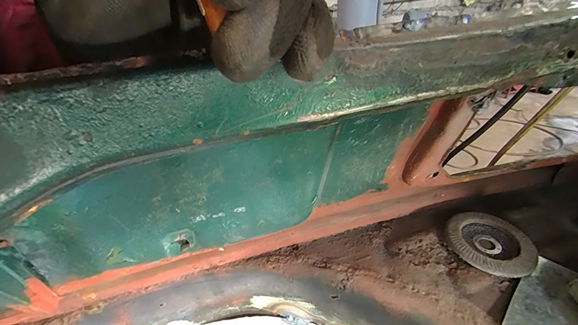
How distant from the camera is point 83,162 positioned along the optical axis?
0.12m

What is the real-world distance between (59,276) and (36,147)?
185 mm

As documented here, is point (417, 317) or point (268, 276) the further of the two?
point (268, 276)

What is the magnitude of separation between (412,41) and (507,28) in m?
0.06

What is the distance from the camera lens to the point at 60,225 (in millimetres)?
206

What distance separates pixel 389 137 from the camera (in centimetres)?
27.3

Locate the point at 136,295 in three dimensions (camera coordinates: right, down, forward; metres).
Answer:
(-0.164, 0.142, 0.309)

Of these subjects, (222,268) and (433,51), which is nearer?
(433,51)

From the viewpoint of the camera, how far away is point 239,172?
0.23 m

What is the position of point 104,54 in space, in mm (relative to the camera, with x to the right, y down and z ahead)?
(-80, -47, 126)

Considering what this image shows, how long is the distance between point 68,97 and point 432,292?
32.7 centimetres

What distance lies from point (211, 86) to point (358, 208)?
271mm

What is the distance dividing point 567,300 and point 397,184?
0.591 ft

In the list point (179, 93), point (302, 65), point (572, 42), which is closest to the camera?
point (302, 65)

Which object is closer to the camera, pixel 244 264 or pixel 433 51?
pixel 433 51

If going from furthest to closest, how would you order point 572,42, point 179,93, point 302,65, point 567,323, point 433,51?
point 567,323 → point 572,42 → point 433,51 → point 179,93 → point 302,65

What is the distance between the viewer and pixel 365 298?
305mm

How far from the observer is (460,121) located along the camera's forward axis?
0.821ft

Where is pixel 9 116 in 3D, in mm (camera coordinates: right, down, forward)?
(-99, -16, 103)

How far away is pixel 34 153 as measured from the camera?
10.8cm

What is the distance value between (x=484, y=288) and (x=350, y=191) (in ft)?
0.52

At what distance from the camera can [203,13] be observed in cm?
10.9

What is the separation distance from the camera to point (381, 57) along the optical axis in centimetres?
13.6
